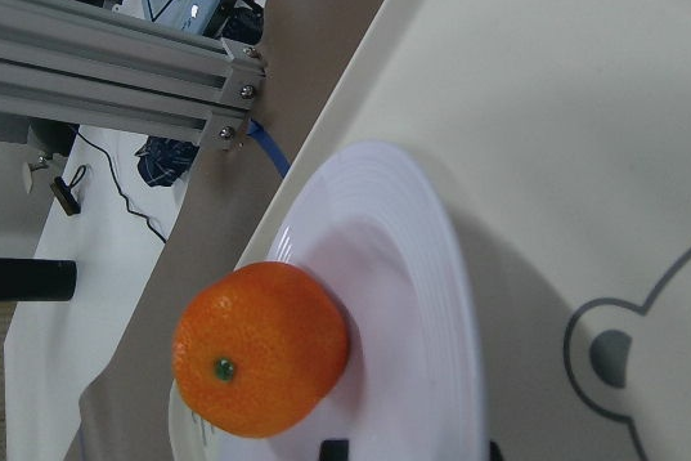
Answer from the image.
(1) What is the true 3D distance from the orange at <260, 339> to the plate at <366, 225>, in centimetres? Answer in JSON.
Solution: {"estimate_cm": 5.5}
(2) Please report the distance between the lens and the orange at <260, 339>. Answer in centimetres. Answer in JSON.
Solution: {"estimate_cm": 20.9}
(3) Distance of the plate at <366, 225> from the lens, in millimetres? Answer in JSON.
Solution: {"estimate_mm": 223}
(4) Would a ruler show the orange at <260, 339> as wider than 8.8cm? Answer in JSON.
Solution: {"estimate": false}
